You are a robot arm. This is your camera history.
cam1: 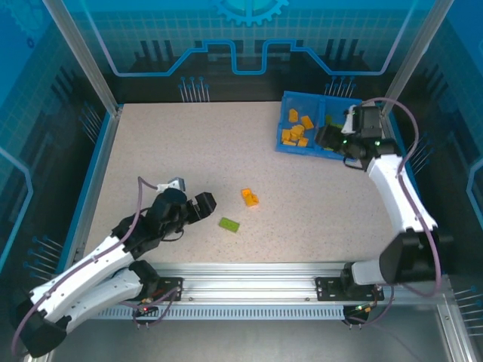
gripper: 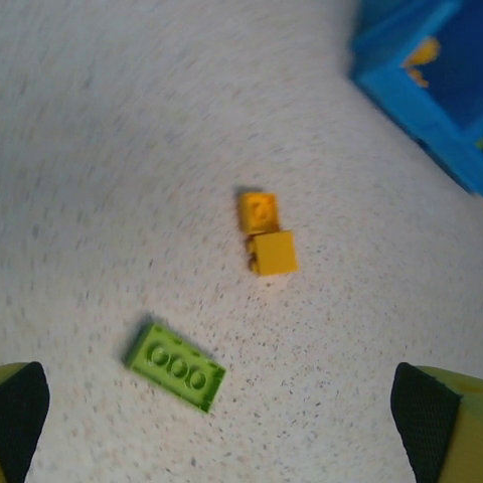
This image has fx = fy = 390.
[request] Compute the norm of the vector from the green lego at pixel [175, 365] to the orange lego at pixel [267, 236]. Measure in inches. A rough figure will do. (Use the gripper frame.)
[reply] 5
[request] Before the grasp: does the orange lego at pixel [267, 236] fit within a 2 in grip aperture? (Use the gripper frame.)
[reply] Yes.
